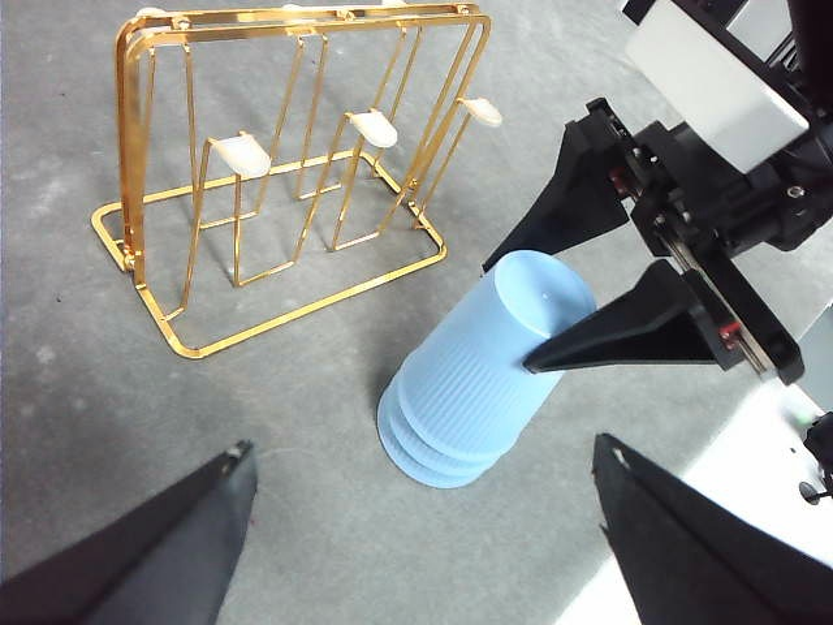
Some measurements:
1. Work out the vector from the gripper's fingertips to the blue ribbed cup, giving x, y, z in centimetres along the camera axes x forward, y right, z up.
18.4, 1.7, -1.4
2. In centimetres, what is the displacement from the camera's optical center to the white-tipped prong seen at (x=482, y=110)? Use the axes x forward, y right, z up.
35.9, 3.4, 12.3
